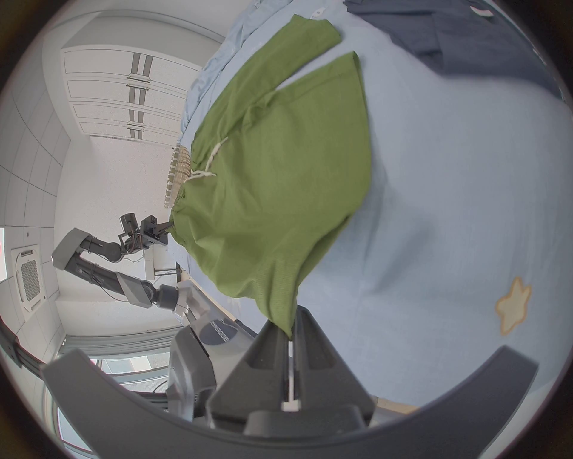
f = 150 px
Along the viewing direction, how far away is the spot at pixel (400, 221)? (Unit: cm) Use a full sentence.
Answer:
In this image, the depth of the spot at pixel (400, 221) is roughly 9.0 cm.
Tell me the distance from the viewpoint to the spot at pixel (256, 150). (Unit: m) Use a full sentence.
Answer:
Relative to the camera, the spot at pixel (256, 150) sits at a depth of 0.194 m.
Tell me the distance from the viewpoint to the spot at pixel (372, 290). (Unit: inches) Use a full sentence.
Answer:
The camera sees the spot at pixel (372, 290) at a depth of 4.0 in.
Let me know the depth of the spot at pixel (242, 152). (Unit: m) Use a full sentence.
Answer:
The camera sees the spot at pixel (242, 152) at a depth of 0.218 m.
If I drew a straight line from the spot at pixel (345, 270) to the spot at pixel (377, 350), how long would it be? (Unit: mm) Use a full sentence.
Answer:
The straight-line distance between the spot at pixel (345, 270) and the spot at pixel (377, 350) is 72 mm.
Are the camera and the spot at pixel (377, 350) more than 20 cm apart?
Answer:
No.
